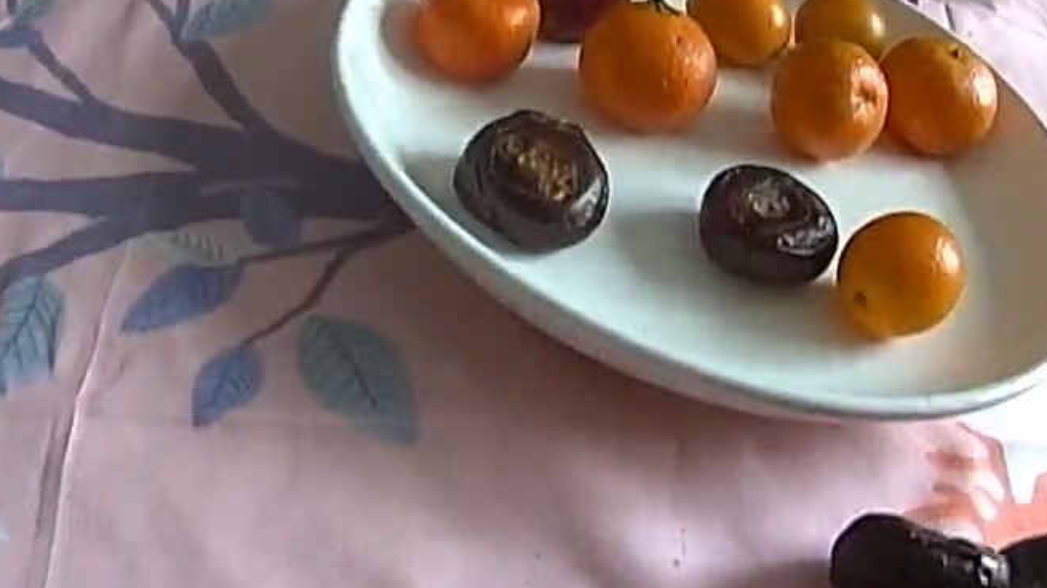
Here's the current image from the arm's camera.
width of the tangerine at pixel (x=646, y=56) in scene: 4.5 centimetres
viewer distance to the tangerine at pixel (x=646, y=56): 29.2 centimetres
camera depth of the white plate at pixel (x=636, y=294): 26.4 centimetres
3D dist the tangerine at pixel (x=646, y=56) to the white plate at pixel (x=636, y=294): 8.1 centimetres
